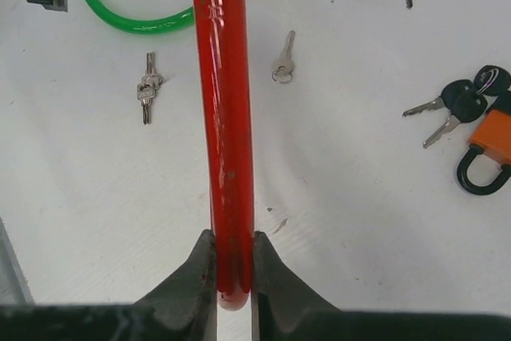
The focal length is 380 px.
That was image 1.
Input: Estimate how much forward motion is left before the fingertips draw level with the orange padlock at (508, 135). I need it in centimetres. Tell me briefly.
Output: 11cm ahead.
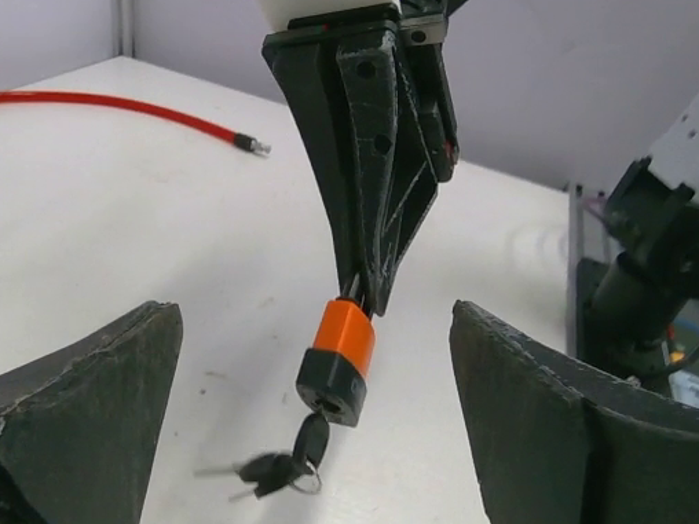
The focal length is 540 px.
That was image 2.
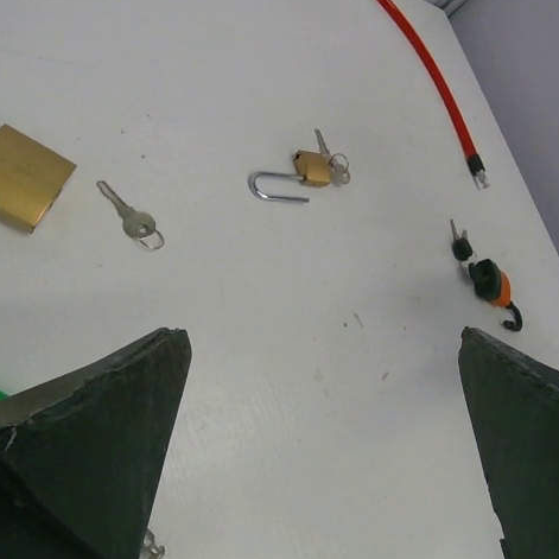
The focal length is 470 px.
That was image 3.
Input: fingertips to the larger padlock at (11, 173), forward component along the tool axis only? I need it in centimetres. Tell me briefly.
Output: The larger padlock at (11, 173): 11cm.
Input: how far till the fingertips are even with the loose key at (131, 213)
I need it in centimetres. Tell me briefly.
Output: The loose key at (131, 213) is 13cm ahead.
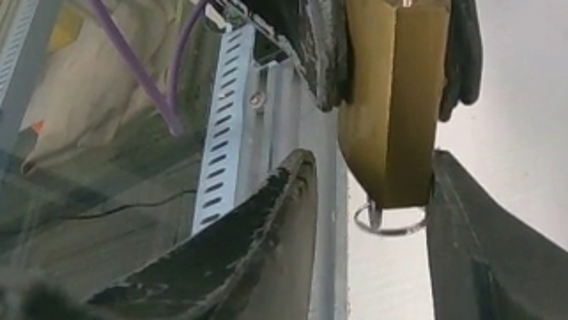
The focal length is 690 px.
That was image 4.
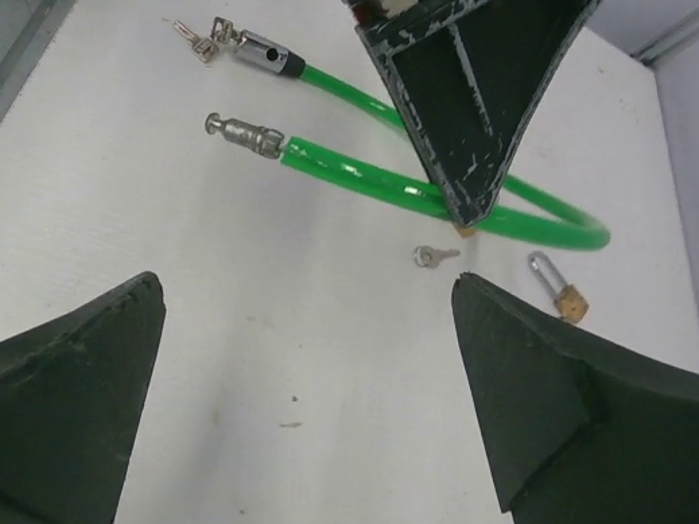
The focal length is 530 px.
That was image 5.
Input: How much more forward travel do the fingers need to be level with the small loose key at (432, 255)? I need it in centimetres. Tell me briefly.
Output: That'd be 18cm.
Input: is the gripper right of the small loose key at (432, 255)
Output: No
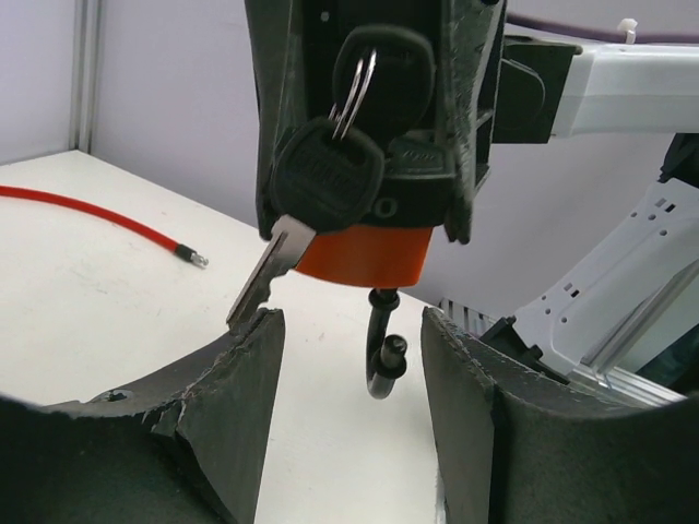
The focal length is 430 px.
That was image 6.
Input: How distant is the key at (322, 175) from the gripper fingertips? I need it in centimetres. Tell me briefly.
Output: My estimate: 7cm.
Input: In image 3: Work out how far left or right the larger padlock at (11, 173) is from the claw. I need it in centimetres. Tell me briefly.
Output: Roughly 16cm to the left.
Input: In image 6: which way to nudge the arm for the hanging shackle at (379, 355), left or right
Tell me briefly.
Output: Pretty sure it's right.
